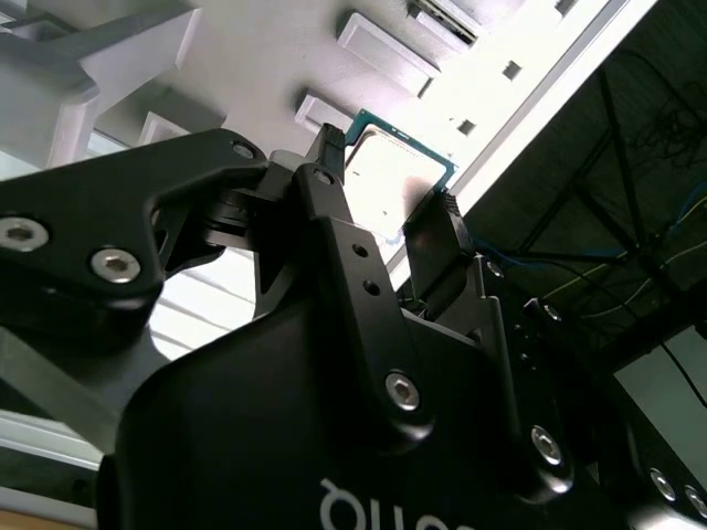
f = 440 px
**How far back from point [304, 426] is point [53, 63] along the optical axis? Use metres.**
approximately 0.056 meters

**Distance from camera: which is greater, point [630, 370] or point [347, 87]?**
point [630, 370]

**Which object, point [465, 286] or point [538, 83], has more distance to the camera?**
point [538, 83]

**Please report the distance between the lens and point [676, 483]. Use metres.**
approximately 0.088 meters

